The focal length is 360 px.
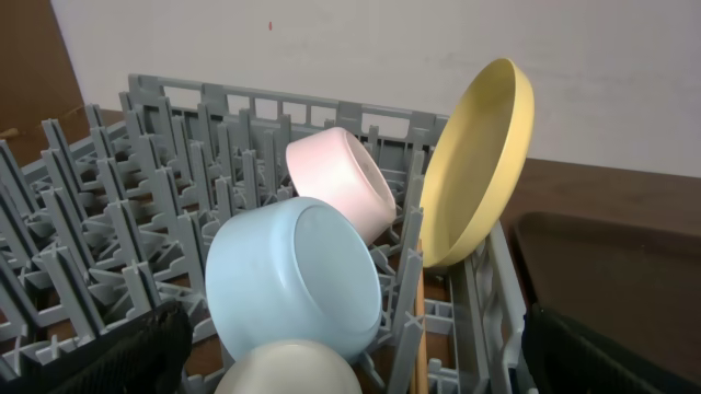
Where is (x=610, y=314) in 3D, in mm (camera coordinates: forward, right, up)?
(320, 235, -107)

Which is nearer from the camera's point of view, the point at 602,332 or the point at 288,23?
the point at 602,332

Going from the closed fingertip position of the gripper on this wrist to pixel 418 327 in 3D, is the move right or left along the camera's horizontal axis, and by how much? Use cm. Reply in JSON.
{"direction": "right", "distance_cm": 3.5}

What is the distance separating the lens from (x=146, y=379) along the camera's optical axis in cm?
8.0

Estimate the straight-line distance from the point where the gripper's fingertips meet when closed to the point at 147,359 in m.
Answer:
0.048

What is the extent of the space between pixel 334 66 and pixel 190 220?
1.278 ft

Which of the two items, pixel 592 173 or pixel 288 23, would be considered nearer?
pixel 288 23

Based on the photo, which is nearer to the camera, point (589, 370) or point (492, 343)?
point (589, 370)

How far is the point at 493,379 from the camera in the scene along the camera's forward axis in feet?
0.643

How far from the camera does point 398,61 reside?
21.45 inches

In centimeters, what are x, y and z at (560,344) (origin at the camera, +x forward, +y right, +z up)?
(7.9, 4.6, -3.3)

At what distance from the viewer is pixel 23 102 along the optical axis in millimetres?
529

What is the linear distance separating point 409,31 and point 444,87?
10.1cm

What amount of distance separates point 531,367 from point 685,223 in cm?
54.8

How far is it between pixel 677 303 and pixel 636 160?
352mm

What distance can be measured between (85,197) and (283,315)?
33.0 cm

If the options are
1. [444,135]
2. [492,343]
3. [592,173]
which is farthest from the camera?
[592,173]

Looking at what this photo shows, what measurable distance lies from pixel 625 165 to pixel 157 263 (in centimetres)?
71.5

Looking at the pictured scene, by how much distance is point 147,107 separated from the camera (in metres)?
0.497

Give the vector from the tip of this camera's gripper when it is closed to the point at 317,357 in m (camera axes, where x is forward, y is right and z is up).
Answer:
(0.052, -0.014, -0.033)

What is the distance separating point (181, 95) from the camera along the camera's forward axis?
549 millimetres

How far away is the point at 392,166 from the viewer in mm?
493

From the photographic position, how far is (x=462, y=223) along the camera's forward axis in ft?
0.999

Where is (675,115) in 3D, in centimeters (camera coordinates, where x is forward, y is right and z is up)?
(55.5, 50.8, 12.9)

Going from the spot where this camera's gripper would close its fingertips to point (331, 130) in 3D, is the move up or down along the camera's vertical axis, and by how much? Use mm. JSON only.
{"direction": "up", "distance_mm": 92}

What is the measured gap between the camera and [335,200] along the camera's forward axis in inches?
10.65

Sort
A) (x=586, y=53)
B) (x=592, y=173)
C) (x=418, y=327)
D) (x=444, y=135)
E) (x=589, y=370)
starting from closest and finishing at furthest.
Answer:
1. (x=589, y=370)
2. (x=418, y=327)
3. (x=444, y=135)
4. (x=586, y=53)
5. (x=592, y=173)
